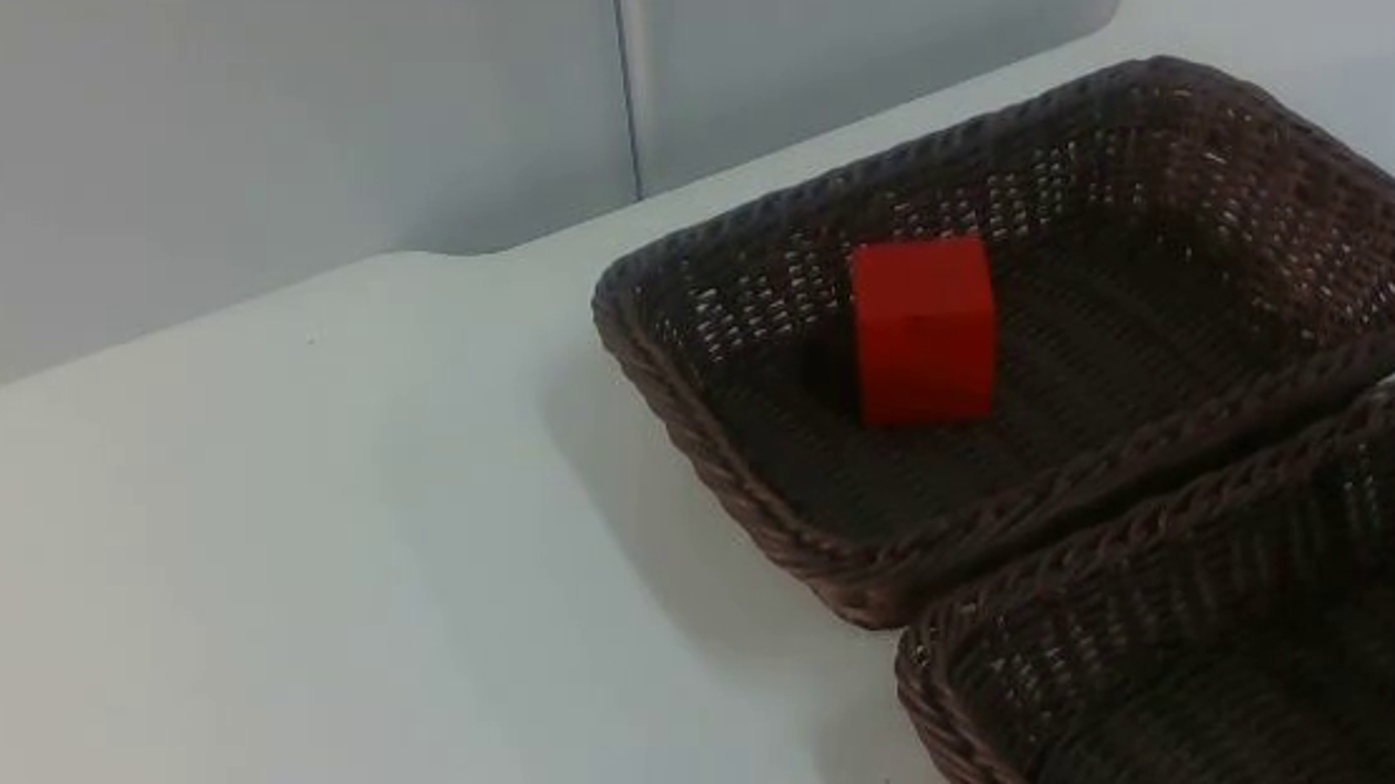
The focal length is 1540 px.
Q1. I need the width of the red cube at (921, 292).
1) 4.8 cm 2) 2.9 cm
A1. 1) 4.8 cm

